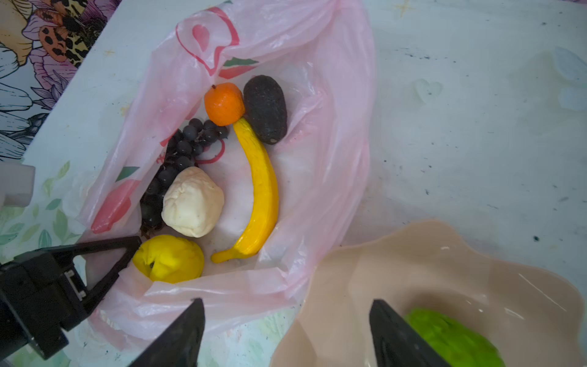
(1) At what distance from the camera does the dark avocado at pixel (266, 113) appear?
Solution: 10.0in from the camera.
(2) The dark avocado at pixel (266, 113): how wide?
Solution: roughly 2.0in
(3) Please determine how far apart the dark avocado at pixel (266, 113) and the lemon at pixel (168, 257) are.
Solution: They're about 7.3in apart.
